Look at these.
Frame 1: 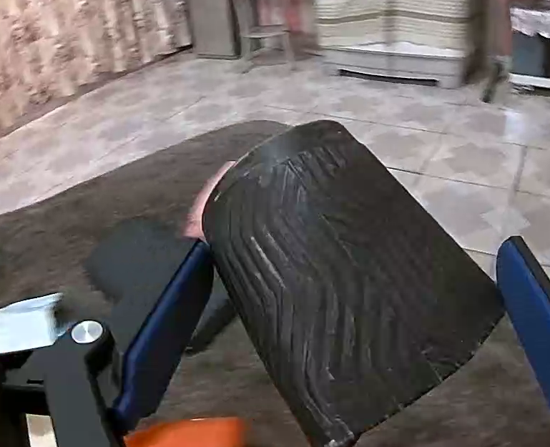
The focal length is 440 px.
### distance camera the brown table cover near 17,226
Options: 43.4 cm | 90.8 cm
43.4 cm

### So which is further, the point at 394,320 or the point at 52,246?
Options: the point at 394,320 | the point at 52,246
the point at 52,246

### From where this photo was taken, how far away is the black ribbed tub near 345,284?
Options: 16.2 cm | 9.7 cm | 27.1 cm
9.7 cm

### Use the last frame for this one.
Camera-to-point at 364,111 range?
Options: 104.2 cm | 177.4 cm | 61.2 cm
177.4 cm

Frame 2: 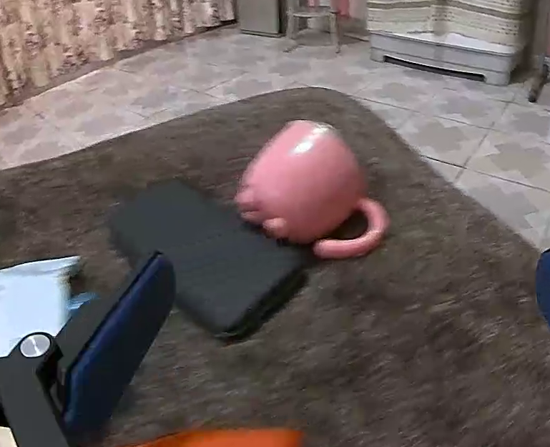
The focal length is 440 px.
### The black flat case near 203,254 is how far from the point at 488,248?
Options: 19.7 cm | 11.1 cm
19.7 cm

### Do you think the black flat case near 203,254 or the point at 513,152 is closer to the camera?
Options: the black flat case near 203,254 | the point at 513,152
the black flat case near 203,254

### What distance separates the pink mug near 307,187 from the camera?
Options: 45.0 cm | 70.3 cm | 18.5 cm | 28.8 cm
28.8 cm

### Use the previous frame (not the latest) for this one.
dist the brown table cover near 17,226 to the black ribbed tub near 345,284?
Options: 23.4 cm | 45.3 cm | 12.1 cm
45.3 cm

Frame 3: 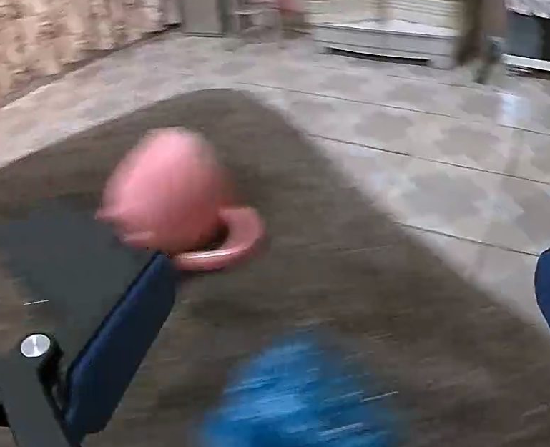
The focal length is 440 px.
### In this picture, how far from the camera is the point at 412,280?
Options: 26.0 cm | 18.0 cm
26.0 cm

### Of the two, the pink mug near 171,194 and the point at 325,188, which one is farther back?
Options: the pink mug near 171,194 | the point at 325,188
the point at 325,188

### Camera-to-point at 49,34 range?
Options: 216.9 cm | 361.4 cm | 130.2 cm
216.9 cm

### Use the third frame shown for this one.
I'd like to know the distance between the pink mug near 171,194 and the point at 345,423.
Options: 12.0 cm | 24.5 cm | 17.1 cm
17.1 cm

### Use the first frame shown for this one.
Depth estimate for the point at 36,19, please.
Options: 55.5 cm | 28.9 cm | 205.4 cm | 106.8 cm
205.4 cm

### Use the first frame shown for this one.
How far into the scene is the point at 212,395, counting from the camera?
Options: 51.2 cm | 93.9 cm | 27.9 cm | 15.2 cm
27.9 cm

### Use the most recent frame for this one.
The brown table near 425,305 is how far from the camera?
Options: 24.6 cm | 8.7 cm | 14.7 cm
24.6 cm

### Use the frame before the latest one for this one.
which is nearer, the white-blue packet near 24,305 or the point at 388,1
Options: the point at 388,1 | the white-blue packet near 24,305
the white-blue packet near 24,305

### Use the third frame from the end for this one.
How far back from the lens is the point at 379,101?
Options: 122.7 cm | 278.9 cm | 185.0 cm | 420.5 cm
185.0 cm

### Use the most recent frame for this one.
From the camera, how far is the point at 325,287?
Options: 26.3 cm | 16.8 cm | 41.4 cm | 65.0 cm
26.3 cm

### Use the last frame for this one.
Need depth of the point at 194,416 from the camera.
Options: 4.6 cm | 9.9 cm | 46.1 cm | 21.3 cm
21.3 cm

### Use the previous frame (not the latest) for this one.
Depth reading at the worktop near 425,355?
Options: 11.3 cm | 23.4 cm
23.4 cm

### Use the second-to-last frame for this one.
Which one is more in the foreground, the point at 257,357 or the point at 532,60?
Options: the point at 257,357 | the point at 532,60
the point at 257,357

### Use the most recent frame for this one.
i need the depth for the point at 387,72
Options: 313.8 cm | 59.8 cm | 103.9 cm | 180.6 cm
180.6 cm

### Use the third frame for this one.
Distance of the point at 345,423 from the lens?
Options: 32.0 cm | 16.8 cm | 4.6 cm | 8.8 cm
16.8 cm

